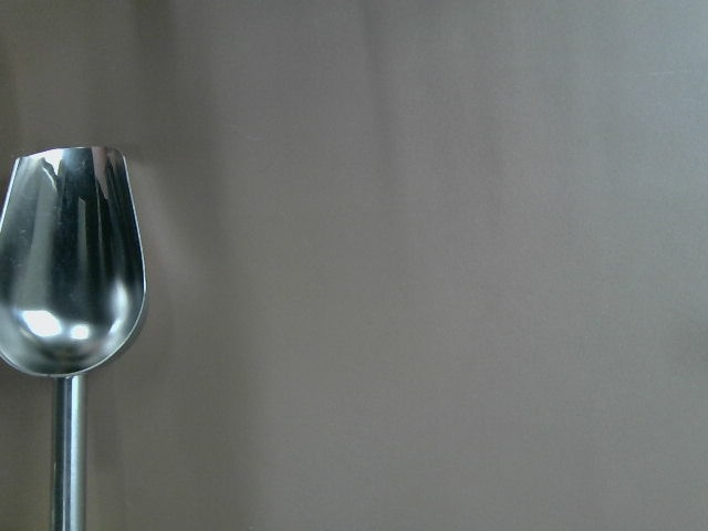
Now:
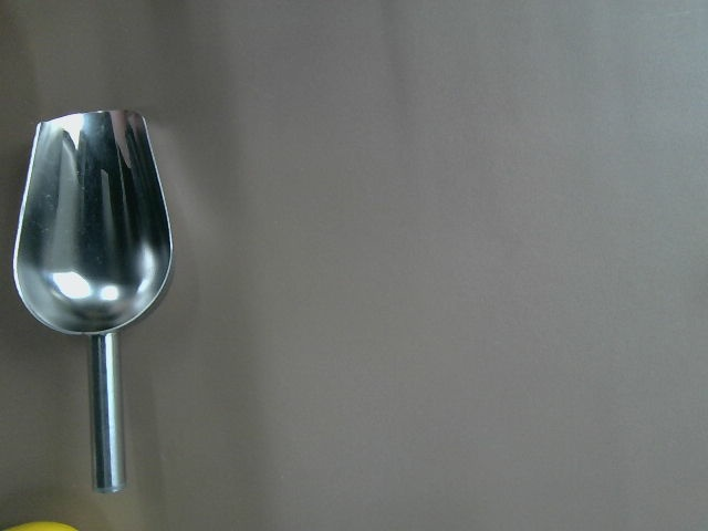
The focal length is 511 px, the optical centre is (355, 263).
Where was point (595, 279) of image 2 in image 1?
[576, 332]
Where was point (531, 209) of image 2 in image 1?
[513, 260]
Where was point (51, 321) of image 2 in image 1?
[17, 361]
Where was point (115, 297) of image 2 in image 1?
[86, 336]
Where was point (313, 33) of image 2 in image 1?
[300, 78]
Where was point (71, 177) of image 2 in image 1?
[48, 212]
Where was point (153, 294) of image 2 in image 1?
[124, 335]
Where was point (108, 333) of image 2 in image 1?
[75, 376]
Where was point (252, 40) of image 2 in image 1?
[239, 82]
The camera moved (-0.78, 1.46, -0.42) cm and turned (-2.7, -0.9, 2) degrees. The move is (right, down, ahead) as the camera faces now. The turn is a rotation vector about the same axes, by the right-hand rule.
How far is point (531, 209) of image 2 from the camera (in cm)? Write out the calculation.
In image 1: (513, 260)
Lens distortion: small
Without the rotation = (513, 260) rotated by (2.7, 0.9, -2) degrees = (521, 230)
Disparity in y = 230 - 209 = 21 px
Pixels from centre = 230 - 263 = -33 px
Depth = (focal length · move down - pixels from centre · move ahead) / disparity = (511 · 1.46 - (-33) · (-0.42)) / 21 = (746.06 - 13.86) / 21 = 732.2 / 21 = 34.9 cm
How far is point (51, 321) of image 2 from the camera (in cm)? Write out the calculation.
In image 1: (17, 361)
Lens distortion: small
Without the rotation = (17, 361) rotated by (2.7, 0.9, -2) degrees = (34, 347)
Disparity in y = 347 - 321 = 26 px
Pixels from centre = 347 - 263 = 84 px
Depth = (focal length · move down - pixels from centre · move ahead) / disparity = (511 · 1.46 - 84 · (-0.42)) / 26 = (746.06 - (-35.28)) / 26 = 781.34 / 26 = 30.1 cm
